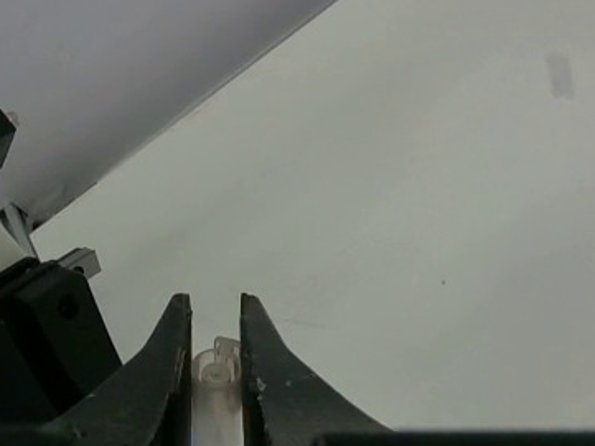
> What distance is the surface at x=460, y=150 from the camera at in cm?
54.2 cm
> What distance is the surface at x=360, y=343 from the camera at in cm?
48.1 cm
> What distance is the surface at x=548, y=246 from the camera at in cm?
47.9 cm
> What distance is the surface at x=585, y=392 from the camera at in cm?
42.2 cm
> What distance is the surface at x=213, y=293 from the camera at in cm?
53.9 cm
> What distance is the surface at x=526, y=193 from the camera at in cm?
50.6 cm
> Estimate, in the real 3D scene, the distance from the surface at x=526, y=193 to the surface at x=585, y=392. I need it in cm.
15.3 cm
